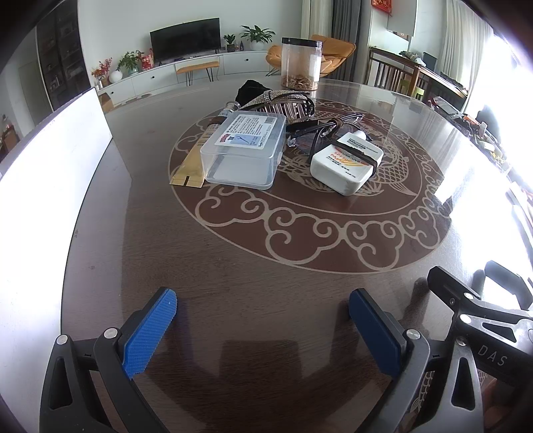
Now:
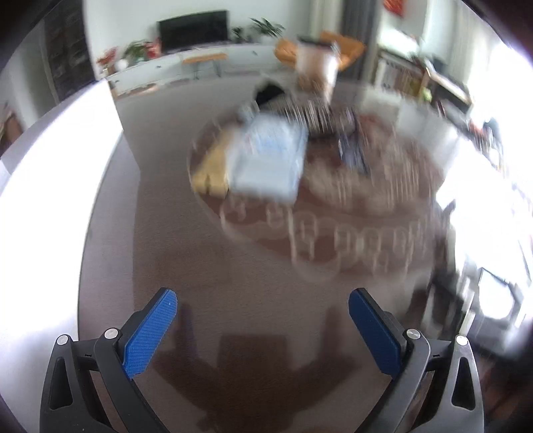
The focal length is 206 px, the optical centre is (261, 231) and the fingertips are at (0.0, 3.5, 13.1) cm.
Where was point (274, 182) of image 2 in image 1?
[250, 177]
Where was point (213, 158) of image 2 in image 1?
[192, 157]
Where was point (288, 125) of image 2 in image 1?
[267, 121]
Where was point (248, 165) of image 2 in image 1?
[223, 161]
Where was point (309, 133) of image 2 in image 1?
[288, 127]
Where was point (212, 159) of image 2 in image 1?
[192, 159]
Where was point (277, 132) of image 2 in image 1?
[255, 128]
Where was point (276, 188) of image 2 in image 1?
[252, 184]
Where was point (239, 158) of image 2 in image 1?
[213, 154]
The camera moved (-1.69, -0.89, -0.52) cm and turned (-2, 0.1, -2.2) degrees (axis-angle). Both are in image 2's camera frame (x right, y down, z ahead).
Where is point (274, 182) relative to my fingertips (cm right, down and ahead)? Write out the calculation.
Same point in image 1: (250, 177)
Lens distortion: small
Without the rotation = (250, 177) rotated by (2, -0.1, 2.2) degrees = (252, 169)
Shift in x = 252 − 274 = -22 px
Pixels from centre = 252 − 261 = -9 px
Depth = (focal length × move right − pixels from centre × move ahead) / shift = (206 × (-1.69) − (-9) × (-0.52)) / (-22) = (-348.14 − 4.68) / (-22) = -352.82 / (-22) = 16.0 cm
Right of the camera = (x − centre x) × depth / focal length = (274 − 261) × 16.0 / 206 = 1.0 cm
Down from the camera = (y − centre y) × depth / focal length = (182 − 231) × 16.0 / 206 = -3.8 cm
Offset = (right, down, depth) − fingertips = (1.0, -3.8, 16.0) − (0.0, 3.5, 13.1) = (1.0, -7.3, 2.9) cm
Between the fingers? no
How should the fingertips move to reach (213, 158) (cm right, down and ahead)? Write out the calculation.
Same point in image 1: (192, 157)
Lens distortion: too large to triangulate
Depth ≈ 18.6 cm
Right of the camera ≈ -4.7 cm
Down from the camera ≈ -7.1 cm
Offset = (right, down, depth) − fingertips = (-4.7, -7.1, 18.6) − (0.0, 3.5, 13.1) = (-4.7, -10.6, 5.5) cm
Between the fingers? no
